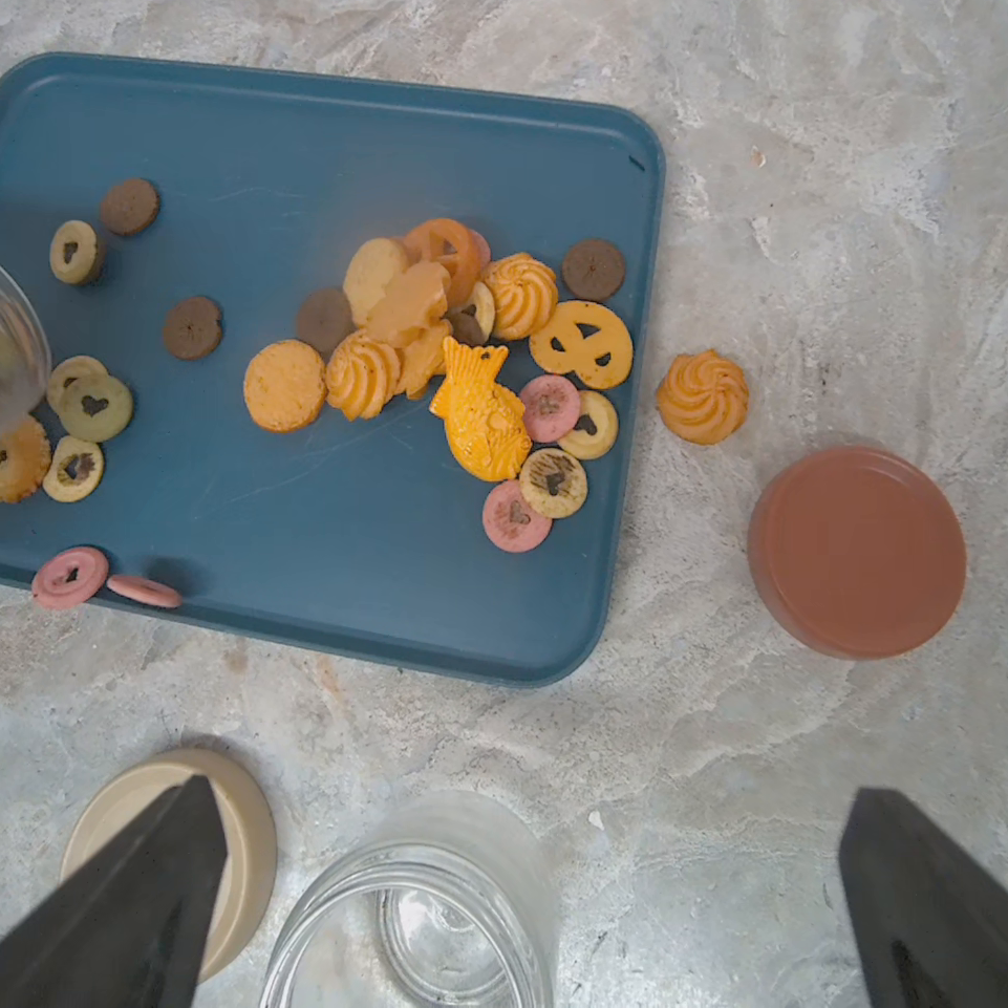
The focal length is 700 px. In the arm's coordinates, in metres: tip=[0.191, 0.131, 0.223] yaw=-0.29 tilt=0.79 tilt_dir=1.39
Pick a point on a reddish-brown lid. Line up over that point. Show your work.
Reddish-brown lid: pixel (857, 542)
Spot straight below the gripper: (586, 717)
Offset right in the picture ~ 0.114 m
Offset up in the picture ~ 0.064 m
Picture right, in the arm's axes = (cos(yaw), sin(yaw)) = (cos(-0.29), sin(-0.29)) = (0.958, -0.286)
Picture up, in the arm's axes = (-sin(yaw), cos(yaw)) = (0.286, 0.958)
Move = offset right * picture right + offset up * picture up = 0.114 * (0.958, -0.286) + 0.064 * (0.286, 0.958) = (0.128, 0.029) m
Goal = tip + move = (0.191, 0.131) + (0.128, 0.029) = (0.319, 0.160) m
Length of the move = sqrt(0.128**2 + 0.029**2) = 0.131 m
Lined up to begin with (within 0.02 m)? 0.131 >= 0.02, so no
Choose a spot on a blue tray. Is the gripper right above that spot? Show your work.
Blue tray: pixel (319, 542)
Spot straight below the gripper: (586, 717)
Offset right in the picture ~ -0.122 m
Offset up in the picture ~ 0.068 m
Picture right, in the arm's axes = (cos(yaw), sin(yaw)) = (cos(-0.29), sin(-0.29)) = (0.958, -0.286)
Picture up, in the arm's axes = (-sin(yaw), cos(yaw)) = (0.286, 0.958)
Move = offset right * picture right + offset up * picture up = -0.122 * (0.958, -0.286) + 0.068 * (0.286, 0.958) = (-0.097, 0.100) m
Goal = tip + move = (0.191, 0.131) + (-0.097, 0.100) = (0.094, 0.231) m
Length of the move = sqrt((-0.097)**2 + 0.100**2) = 0.139 m
Lined up (within 0.02 m)? 0.139 >= 0.02, so no
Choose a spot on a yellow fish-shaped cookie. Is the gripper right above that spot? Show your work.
Yellow fish-shaped cookie: pixel (479, 411)
Spot straight below the gripper: (586, 717)
Offset right in the picture ~ -0.043 m
Offset up in the picture ~ 0.117 m
Picture right, in the arm's axes = (cos(yaw), sin(yaw)) = (cos(-0.29), sin(-0.29)) = (0.958, -0.286)
Picture up, in the arm's axes = (-sin(yaw), cos(yaw)) = (0.286, 0.958)
Move = offset right * picture right + offset up * picture up = -0.043 * (0.958, -0.286) + 0.117 * (0.286, 0.958) = (-0.008, 0.124) m
Goal = tip + move = (0.191, 0.131) + (-0.008, 0.124) = (0.183, 0.255) m
Length of the move = sqrt((-0.008)**2 + 0.124**2) = 0.124 m
Lined up (within 0.02 m)? 0.124 >= 0.02, so no
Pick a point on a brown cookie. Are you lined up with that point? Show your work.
Brown cookie: pixel (193, 333)
Spot straight below the gripper: (586, 717)
Offset right in the picture ~ -0.193 m
Offset up in the picture ~ 0.166 m
Picture right, in the arm's axes = (cos(yaw), sin(yaw)) = (cos(-0.29), sin(-0.29)) = (0.958, -0.286)
Picture up, in the arm's axes = (-sin(yaw), cos(yaw)) = (0.286, 0.958)
Move = offset right * picture right + offset up * picture up = -0.193 * (0.958, -0.286) + 0.166 * (0.286, 0.958) = (-0.137, 0.214) m
Goal = tip + move = (0.191, 0.131) + (-0.137, 0.214) = (0.054, 0.345) m
Length of the move = sqrt((-0.137)**2 + 0.214**2) = 0.254 m
Lined up (within 0.02 m)? 0.254 >= 0.02, so no
